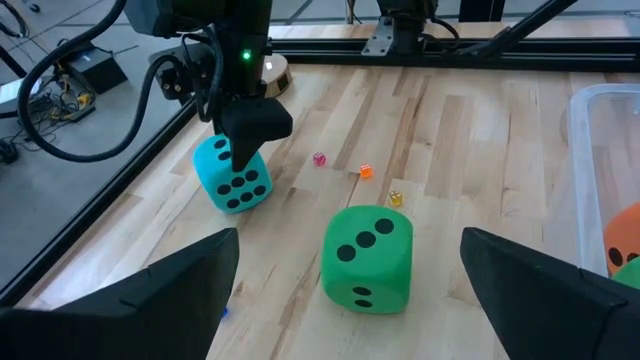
Which way is the green die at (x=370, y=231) from the fingertips, left or right, and how far?

Right by 1.3 inches.

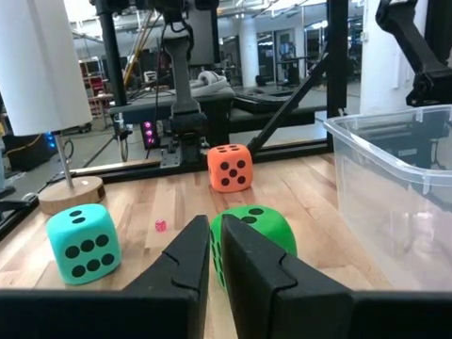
Which way is the central green die at (x=264, y=217) from the fingertips, left or right, and how far?

Right by 2.9 inches.

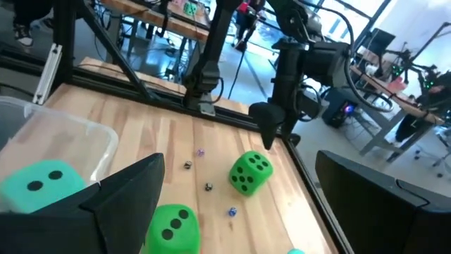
Which way is the teal die at (x=47, y=180) from the fingertips, left or right, and how far?

Left by 10.3 inches.

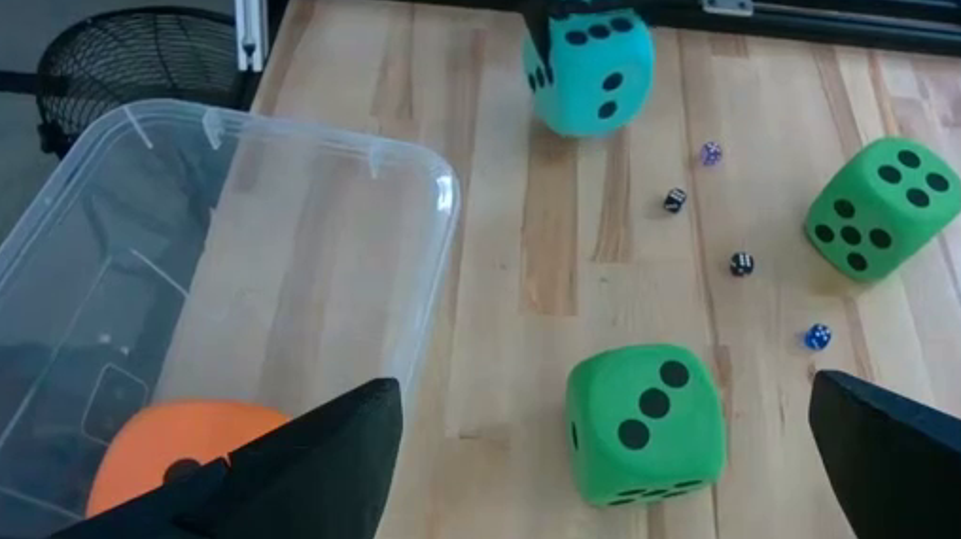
Which way is the bright green soft die at (x=644, y=399) from the fingertips, left or right, and how far?

Right by 1.3 inches.

